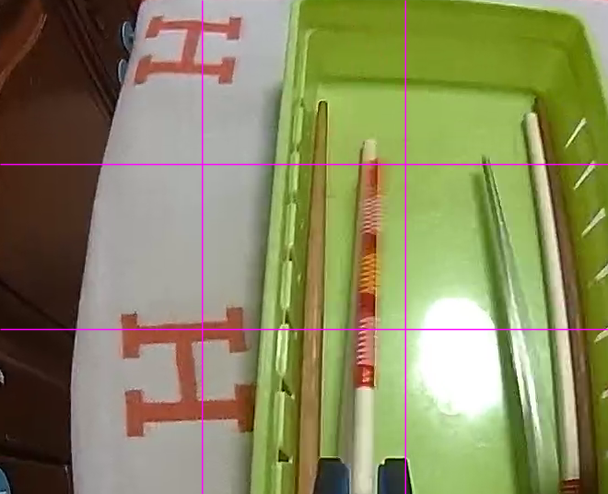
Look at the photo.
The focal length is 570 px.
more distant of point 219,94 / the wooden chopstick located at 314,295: point 219,94
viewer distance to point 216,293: 20.4 cm
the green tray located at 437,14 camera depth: 21.2 cm
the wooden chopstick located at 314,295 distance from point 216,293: 3.6 cm
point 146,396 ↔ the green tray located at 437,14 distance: 18.3 cm
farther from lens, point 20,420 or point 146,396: point 20,420
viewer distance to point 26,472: 28.7 cm
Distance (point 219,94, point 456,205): 11.3 cm
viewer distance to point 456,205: 21.5 cm
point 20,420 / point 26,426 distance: 0.7 cm
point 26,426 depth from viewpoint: 30.3 cm
